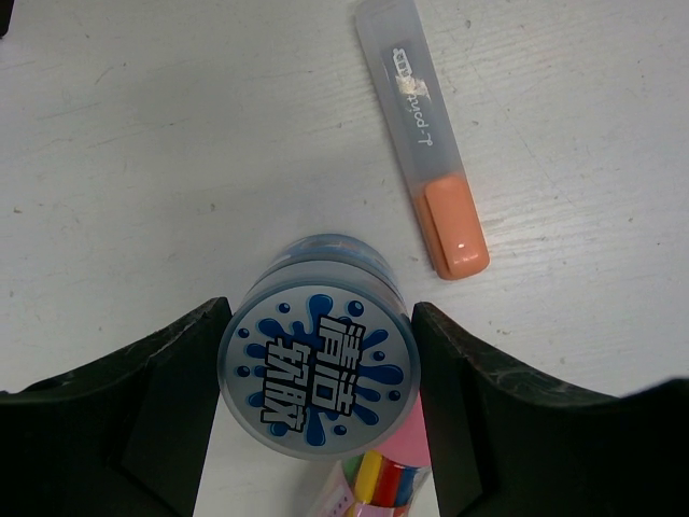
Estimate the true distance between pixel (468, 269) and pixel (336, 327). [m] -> 0.08
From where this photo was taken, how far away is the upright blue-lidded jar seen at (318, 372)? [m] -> 0.13
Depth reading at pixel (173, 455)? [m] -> 0.10
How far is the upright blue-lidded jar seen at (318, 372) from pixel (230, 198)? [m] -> 0.10
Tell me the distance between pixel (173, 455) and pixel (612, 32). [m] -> 0.21
